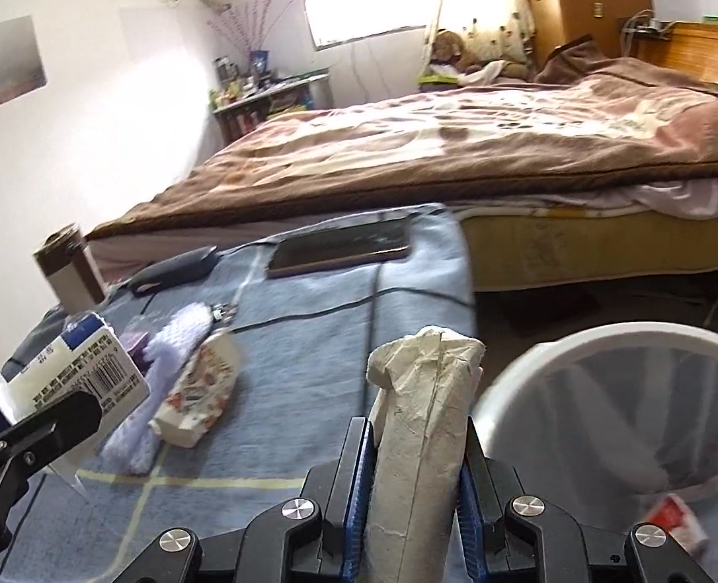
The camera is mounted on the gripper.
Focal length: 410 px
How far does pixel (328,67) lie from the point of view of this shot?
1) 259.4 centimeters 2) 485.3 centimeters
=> 1
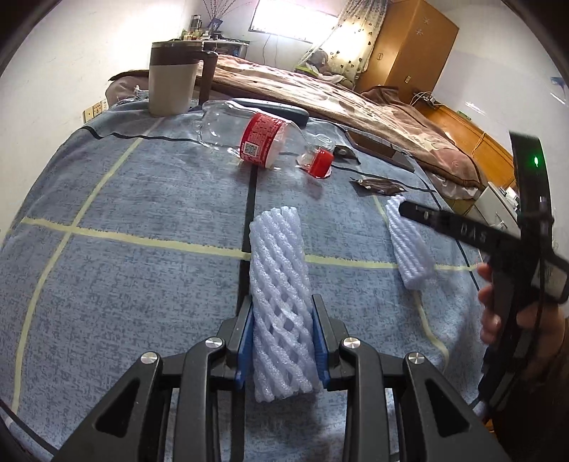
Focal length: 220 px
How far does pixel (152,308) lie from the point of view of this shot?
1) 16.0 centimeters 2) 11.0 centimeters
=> 2
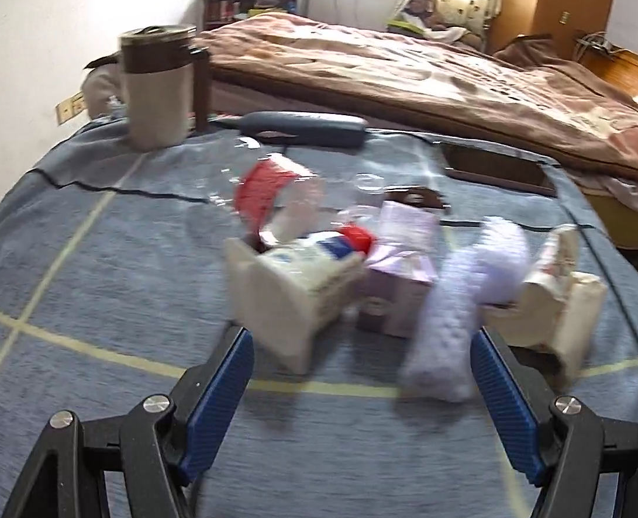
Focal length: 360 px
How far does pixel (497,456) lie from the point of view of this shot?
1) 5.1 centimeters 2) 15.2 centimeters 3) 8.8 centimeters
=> 2
